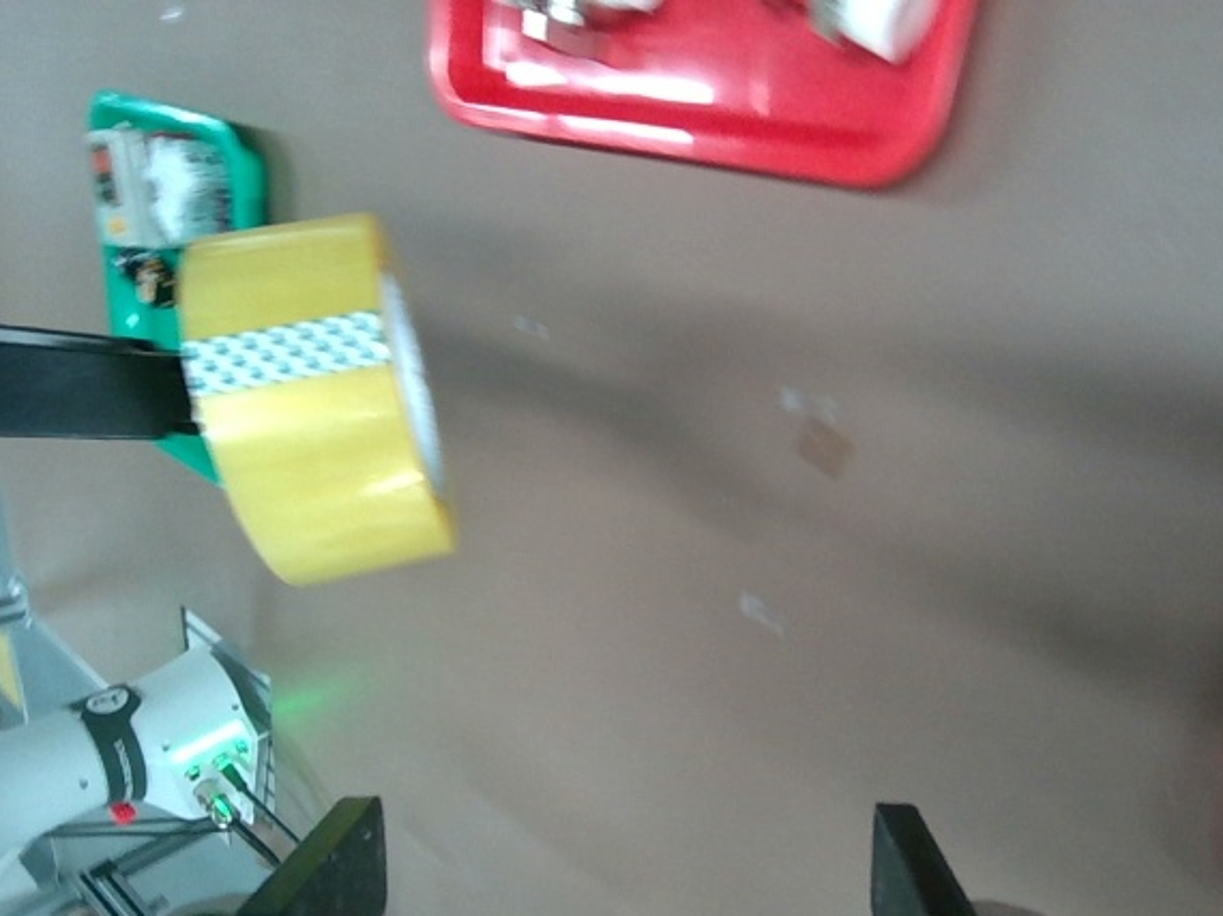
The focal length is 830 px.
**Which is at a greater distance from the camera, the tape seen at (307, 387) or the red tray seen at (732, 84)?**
The red tray lies farther out.

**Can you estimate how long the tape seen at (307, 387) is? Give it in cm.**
Maybe 9.9cm.

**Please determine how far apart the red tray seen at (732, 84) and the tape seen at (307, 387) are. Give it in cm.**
Looks like 30.8cm.

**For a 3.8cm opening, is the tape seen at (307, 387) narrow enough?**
no

